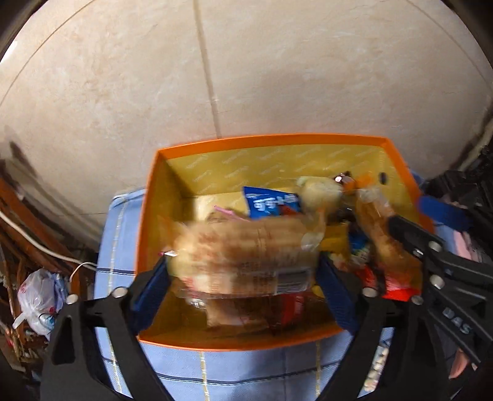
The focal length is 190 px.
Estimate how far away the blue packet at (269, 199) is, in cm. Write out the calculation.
True size ~ 7.4 cm
Edges: (246, 203), (297, 196)
Size in the image = sqrt((297 - 246)**2 + (203 - 196)**2) = 51 px
Depth = focal length * true size / size in the image = 190 * 7.4 / 51 = 27.6 cm
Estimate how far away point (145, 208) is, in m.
0.18
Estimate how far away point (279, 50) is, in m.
0.13
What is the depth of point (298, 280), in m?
0.09
